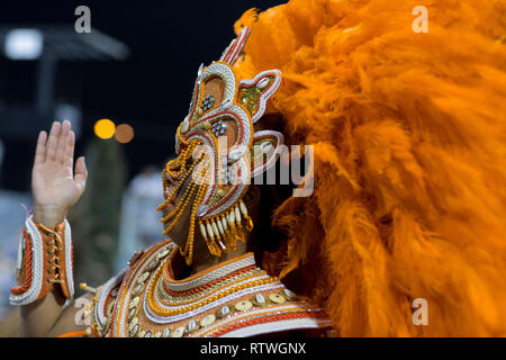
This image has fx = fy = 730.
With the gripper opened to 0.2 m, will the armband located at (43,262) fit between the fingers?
yes
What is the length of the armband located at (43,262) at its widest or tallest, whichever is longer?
0.16 m
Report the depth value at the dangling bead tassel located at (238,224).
1.17 m
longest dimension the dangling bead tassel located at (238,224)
0.06 m
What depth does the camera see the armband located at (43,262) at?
1.30 m
